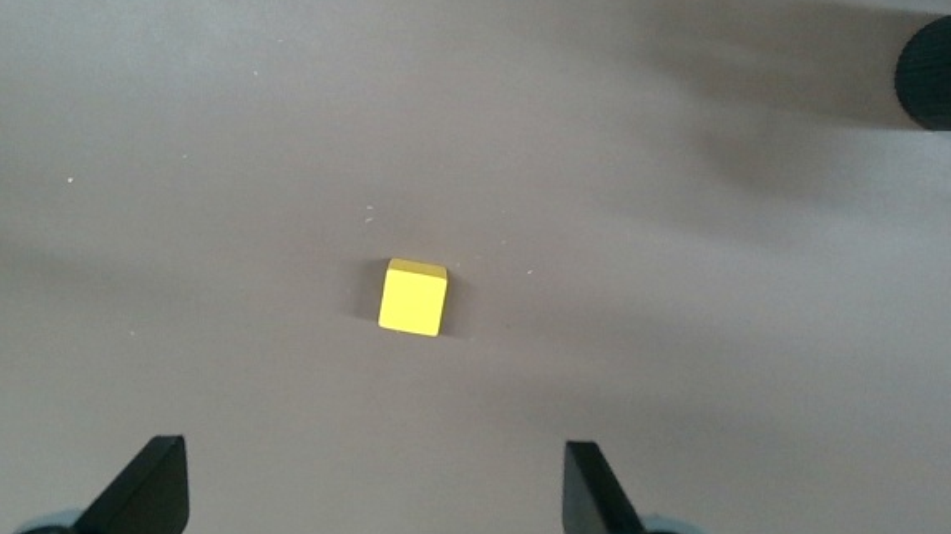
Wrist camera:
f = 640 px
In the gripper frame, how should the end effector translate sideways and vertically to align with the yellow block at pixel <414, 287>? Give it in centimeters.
0.6 cm right, 3.4 cm down

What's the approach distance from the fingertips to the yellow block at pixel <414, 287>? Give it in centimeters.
35.4 cm

